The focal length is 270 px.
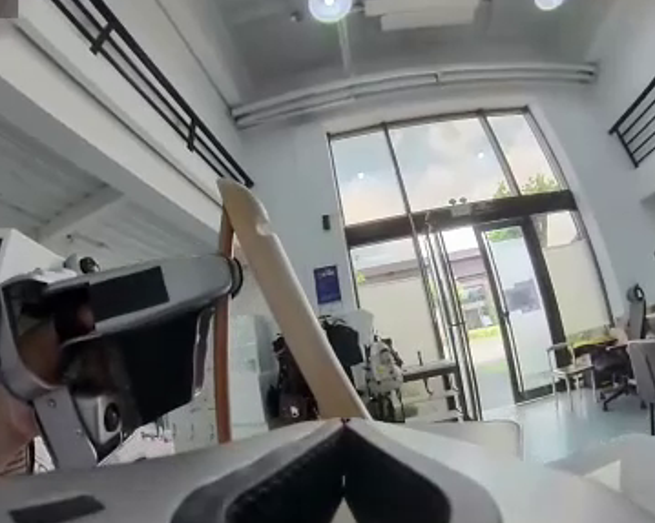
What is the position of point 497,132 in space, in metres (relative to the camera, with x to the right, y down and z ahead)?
(2.777, -2.223, 3.939)

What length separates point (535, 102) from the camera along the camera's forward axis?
3.62 m

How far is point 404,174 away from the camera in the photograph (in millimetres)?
3992

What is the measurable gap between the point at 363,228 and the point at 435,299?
1356 mm

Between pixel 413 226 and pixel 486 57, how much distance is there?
3.47 m

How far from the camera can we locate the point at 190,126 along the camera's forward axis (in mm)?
2729

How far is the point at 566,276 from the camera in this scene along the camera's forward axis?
3.04 metres

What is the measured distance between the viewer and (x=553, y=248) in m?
3.19

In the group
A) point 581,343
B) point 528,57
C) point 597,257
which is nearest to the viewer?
point 581,343

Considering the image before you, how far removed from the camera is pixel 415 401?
2.88 m

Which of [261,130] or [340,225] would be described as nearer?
[340,225]

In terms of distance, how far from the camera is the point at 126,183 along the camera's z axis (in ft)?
5.50

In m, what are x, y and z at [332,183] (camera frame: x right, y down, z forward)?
(0.071, -1.116, 3.867)

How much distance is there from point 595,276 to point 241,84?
612.8 centimetres

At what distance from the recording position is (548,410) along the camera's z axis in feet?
7.31

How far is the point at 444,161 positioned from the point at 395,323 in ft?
8.54

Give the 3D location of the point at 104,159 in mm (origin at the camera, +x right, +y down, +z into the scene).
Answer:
(-1368, -647, 1425)

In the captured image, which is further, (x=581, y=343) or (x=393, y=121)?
(x=393, y=121)

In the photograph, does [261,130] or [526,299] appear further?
[261,130]

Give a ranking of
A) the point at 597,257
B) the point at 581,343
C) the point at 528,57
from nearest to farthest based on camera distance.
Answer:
the point at 581,343, the point at 597,257, the point at 528,57

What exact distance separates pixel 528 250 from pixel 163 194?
13.866 ft

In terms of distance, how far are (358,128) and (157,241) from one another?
346.9 centimetres

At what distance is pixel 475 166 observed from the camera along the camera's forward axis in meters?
3.83
